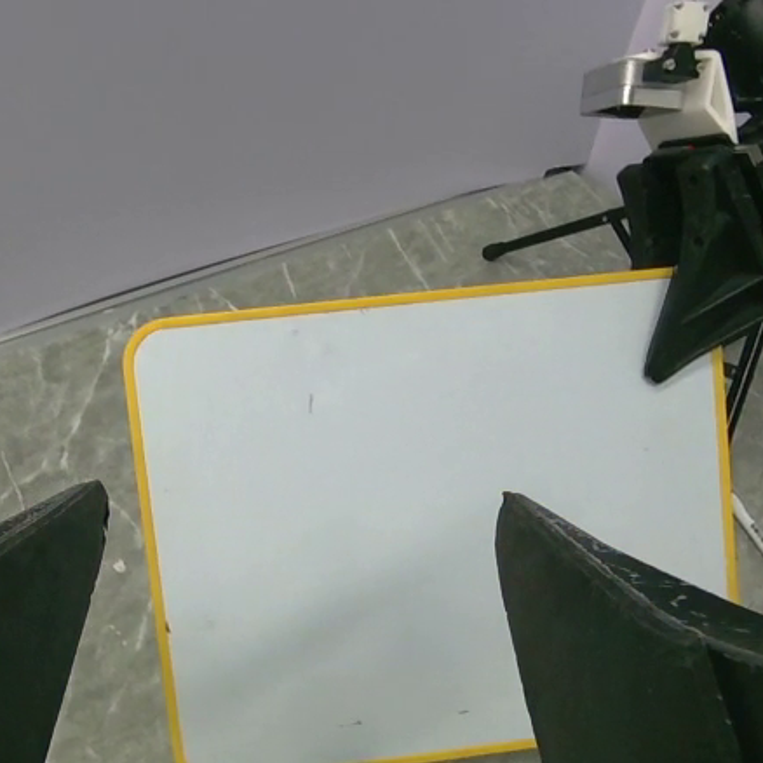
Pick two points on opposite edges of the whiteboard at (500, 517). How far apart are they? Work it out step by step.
True size ~ 34.9 cm
Edge pixels: (149, 559), (728, 490)
Size in pixels = sqrt((728 - 149)**2 + (559 - 490)**2) = 583 px
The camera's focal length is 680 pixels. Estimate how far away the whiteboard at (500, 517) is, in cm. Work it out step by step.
Depth = focal length * true size / size in pixels = 680 * 34.9 / 583 = 40.7 cm
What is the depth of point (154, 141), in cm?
64.1
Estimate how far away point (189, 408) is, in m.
0.39
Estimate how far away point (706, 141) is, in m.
0.37
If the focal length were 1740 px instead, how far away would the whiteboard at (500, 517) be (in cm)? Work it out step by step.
Depth = focal length * true size / size in pixels = 1740 * 34.9 / 583 = 104.2 cm
